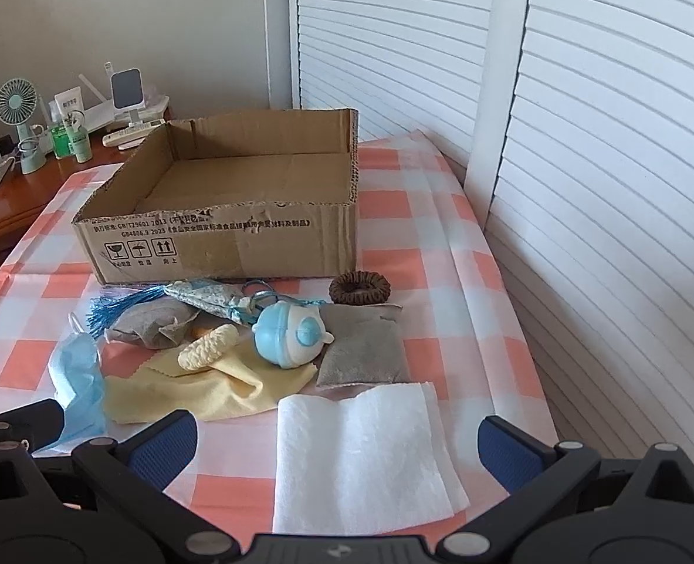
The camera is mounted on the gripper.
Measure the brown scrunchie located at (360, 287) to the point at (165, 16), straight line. roughly 940 mm
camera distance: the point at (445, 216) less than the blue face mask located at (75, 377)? no
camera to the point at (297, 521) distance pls roughly 221 mm
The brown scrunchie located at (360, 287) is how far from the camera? roughly 374 mm
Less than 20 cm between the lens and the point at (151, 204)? no
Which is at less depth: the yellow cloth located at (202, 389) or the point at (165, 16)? the yellow cloth located at (202, 389)
